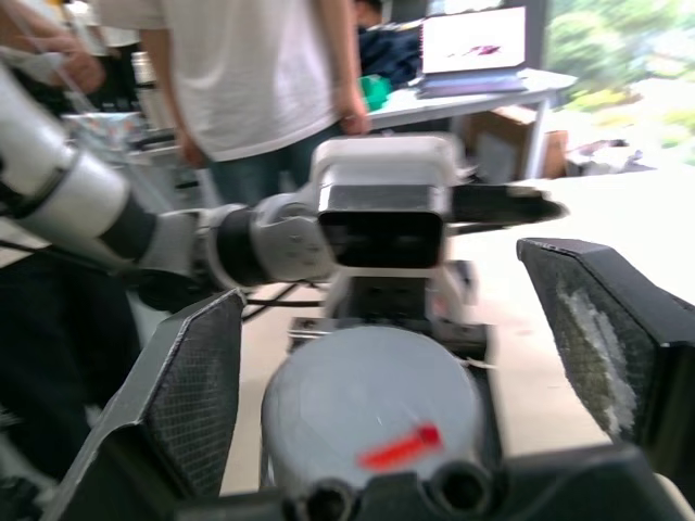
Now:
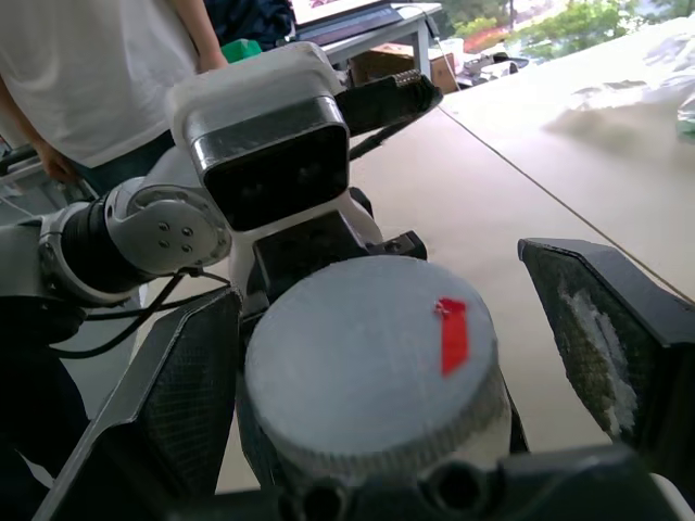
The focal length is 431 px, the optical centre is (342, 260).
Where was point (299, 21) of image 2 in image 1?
[426, 70]
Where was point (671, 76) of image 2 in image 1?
out of view
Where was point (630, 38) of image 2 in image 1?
out of view
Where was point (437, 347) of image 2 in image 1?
moved
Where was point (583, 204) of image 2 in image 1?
hidden
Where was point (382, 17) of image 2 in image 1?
[507, 83]
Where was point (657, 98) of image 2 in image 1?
out of view
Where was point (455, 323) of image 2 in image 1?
moved
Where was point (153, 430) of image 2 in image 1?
on the gripper
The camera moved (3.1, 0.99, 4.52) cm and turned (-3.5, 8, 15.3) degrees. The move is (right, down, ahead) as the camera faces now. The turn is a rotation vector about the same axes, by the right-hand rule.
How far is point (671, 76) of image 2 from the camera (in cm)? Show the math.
Same point in image 1: out of view, so can't triangulate
Depth ≈ 51.3 cm
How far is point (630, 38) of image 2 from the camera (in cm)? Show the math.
Same point in image 1: out of view, so can't triangulate
Depth ≈ 63.7 cm
